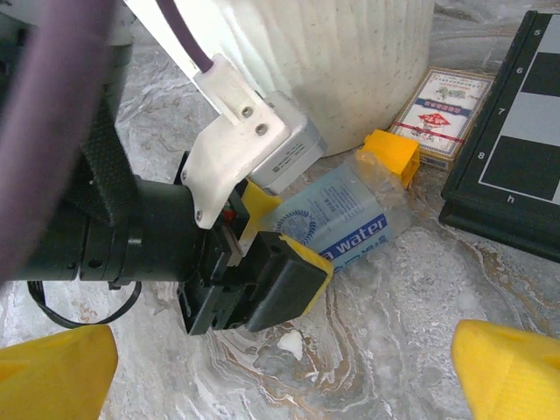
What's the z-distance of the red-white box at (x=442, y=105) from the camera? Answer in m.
Approx. 0.283 metres

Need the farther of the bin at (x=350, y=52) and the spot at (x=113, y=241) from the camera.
The bin at (x=350, y=52)

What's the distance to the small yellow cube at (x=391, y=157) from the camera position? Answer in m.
Approx. 0.263 metres

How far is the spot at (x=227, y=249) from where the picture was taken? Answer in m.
Approx. 0.167 metres

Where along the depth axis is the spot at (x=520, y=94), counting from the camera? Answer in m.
Approx. 0.240 metres

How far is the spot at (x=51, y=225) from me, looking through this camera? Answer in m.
Approx. 0.146 metres

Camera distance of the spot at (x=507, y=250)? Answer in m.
Approx. 0.235 metres

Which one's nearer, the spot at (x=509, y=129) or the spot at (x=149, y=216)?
The spot at (x=149, y=216)

